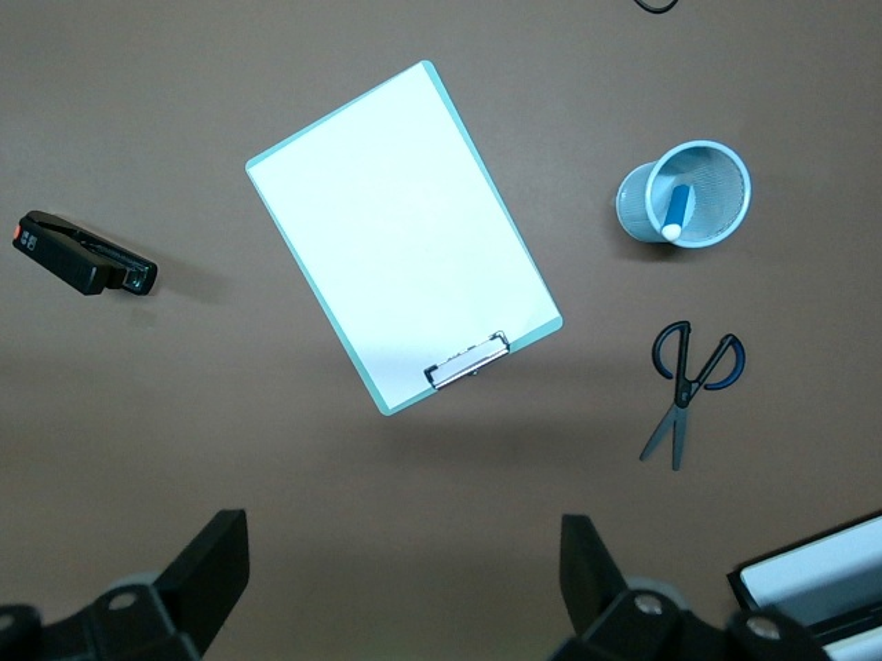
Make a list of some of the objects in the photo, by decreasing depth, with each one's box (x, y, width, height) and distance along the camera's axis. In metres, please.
black scissors: [639, 321, 107, 150], 0.569 m
light blue clipboard: [245, 62, 317, 353], 0.558 m
blue mesh pen cup: [616, 140, 135, 108], 0.524 m
black stapler: [12, 211, 146, 85], 0.490 m

